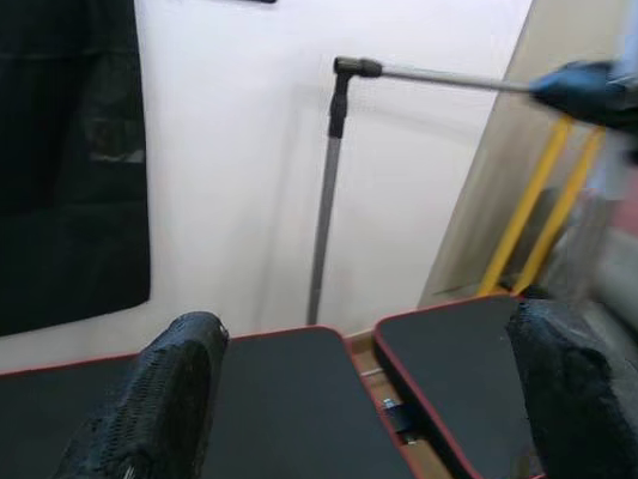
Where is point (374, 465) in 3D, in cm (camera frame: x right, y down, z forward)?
(6.3, 25.9, 55.1)

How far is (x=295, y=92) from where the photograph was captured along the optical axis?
81.1 cm

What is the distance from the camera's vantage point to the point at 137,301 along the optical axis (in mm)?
813

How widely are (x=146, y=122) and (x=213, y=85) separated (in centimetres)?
11.2

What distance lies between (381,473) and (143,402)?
53.8cm

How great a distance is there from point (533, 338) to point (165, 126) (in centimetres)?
71.9

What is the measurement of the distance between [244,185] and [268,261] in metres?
0.186

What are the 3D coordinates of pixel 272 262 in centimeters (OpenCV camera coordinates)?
(-9.3, 4.7, 98.4)

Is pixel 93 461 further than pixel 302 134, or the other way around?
pixel 302 134

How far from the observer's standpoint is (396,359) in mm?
696

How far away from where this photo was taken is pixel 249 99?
778 millimetres

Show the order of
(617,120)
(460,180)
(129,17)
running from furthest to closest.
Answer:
(460,180) > (129,17) > (617,120)

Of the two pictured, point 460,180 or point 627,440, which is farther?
point 460,180

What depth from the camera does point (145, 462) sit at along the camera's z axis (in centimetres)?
6.5

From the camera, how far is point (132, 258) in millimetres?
765

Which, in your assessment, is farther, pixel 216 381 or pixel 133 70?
pixel 133 70

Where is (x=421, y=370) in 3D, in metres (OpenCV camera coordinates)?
(0.146, 0.185, 0.679)

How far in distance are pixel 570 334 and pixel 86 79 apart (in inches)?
25.74

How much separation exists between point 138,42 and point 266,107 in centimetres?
23.1

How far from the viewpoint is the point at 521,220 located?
1304 millimetres

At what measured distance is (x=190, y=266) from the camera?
2.917 ft

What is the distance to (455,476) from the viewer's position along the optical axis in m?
0.582

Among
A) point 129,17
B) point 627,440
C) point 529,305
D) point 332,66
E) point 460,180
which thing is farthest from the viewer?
point 460,180
